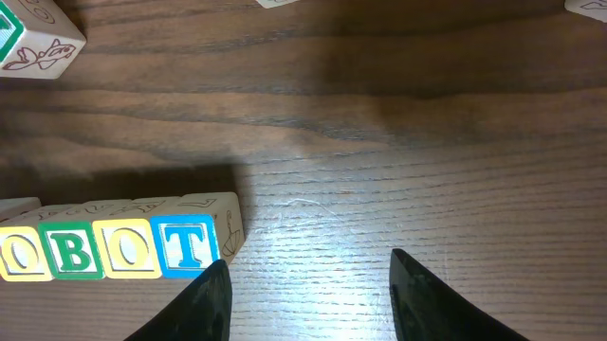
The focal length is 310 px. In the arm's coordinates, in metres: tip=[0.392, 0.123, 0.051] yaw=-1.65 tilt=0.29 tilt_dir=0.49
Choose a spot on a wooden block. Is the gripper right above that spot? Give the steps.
Wooden block: at (196, 226)
Spot straight below the gripper: (320, 218)
Error right in the image ≈ -0.049 m
Error up in the image ≈ 0.004 m
Image right, in the arm's axes = (cos(yaw), sin(yaw)) = (cos(-1.65), sin(-1.65)) = (-0.079, -0.997)
Image up, in the arm's axes = (-sin(yaw), cos(yaw)) = (0.997, -0.079)
Move = error right × image right + error up × image up = -0.049 × (-0.079, -0.997) + 0.004 × (0.997, -0.079) = (0.008, 0.049) m
Target = tip + move = (0.392, 0.123) + (0.008, 0.049) = (0.400, 0.172) m
Distance to move = √(0.008² + 0.049²) = 0.050 m
Lined up (within 0.02 m)? 0.050 ≥ 0.02, so no
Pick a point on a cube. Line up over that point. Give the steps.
Cube: at (123, 230)
Spot straight below the gripper: (320, 218)
Error right in the image ≈ -0.085 m
Error up in the image ≈ -0.001 m
Image right, in the arm's axes = (cos(yaw), sin(yaw)) = (cos(-1.65), sin(-1.65)) = (-0.079, -0.997)
Image up, in the arm's axes = (-sin(yaw), cos(yaw)) = (0.997, -0.079)
Move = error right × image right + error up × image up = -0.085 × (-0.079, -0.997) + (-0.001) × (0.997, -0.079) = (0.006, 0.085) m
Target = tip + move = (0.392, 0.123) + (0.006, 0.085) = (0.398, 0.208) m
Distance to move = √(0.006² + 0.085²) = 0.085 m
Lined up to begin with (within 0.02 m)? 0.085 ≥ 0.02, so no
